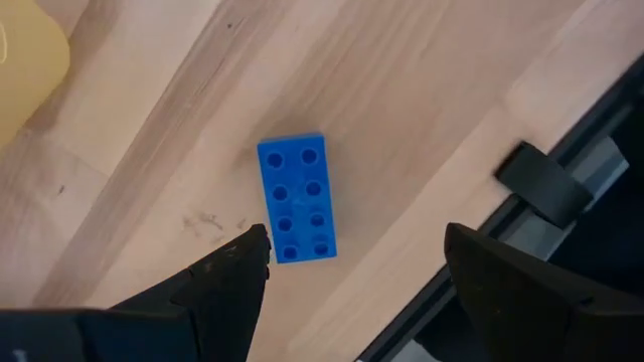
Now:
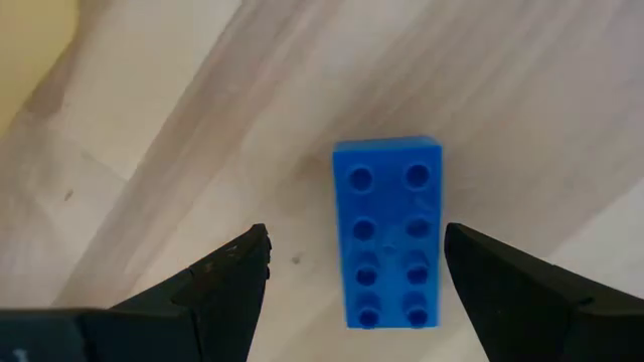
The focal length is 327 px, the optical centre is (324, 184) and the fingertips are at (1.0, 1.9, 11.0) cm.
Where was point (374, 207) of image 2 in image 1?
[285, 177]
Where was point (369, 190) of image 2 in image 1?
[281, 166]
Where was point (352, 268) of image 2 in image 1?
[275, 220]
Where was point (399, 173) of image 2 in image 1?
[298, 154]
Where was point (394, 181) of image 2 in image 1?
[296, 160]
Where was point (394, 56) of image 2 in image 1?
[295, 81]
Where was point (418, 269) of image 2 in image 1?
[318, 217]
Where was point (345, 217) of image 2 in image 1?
[268, 185]
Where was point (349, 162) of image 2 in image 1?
[267, 149]
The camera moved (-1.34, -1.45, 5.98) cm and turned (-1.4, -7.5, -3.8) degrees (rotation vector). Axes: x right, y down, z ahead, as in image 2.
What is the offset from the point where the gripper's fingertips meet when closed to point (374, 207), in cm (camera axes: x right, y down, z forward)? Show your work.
Same point in image 1: (285, 177)
Lens distortion: small
With the camera's turn undone = (285, 177) rotated by (1.4, 7.5, 3.8) degrees = (329, 168)
Shift in x = 329 − 374 = -45 px
Pixels from centre = 329 − 324 = 5 px
Depth = (focal length × move right − pixels from centre × move ahead) / shift = (327 × (-1.34) − 5 × 5.98) / (-45) = (-438.18 − 29.9) / (-45) = -468.08 / (-45) = 10.4 cm
Right of the camera = (x − centre x) × depth / focal length = (374 − 324) × 10.4 / 327 = 1.6 cm
Down from the camera = (y − centre y) × depth / focal length = (207 − 184) × 10.4 / 327 = 0.7 cm
From the fingertips = (right, down, depth) − fingertips = (1.6, 0.7, 10.4) − (1.0, 1.9, 11.0) = (0.6, -1.2, -0.6) cm
Between the fingers? maybe
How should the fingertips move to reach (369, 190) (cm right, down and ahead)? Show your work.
Same point in image 1: (281, 166)
Lens distortion: small
With the camera's turn undone = (281, 166) rotated by (1.4, 7.5, 3.8) degrees = (326, 157)
Shift in x = 326 − 369 = -43 px
Pixels from centre = 326 − 324 = 2 px
Depth = (focal length × move right − pixels from centre × move ahead) / shift = (327 × (-1.34) − 2 × 5.98) / (-43) = (-438.18 − 11.96) / (-43) = -450.14 / (-43) = 10.5 cm
Right of the camera = (x − centre x) × depth / focal length = (369 − 324) × 10.5 / 327 = 1.4 cm
Down from the camera = (y − centre y) × depth / focal length = (190 − 184) × 10.5 / 327 = 0.2 cm
From the fingertips = (right, down, depth) − fingertips = (1.4, 0.2, 10.5) − (1.0, 1.9, 11.0) = (0.4, -1.7, -0.5) cm
Between the fingers? maybe
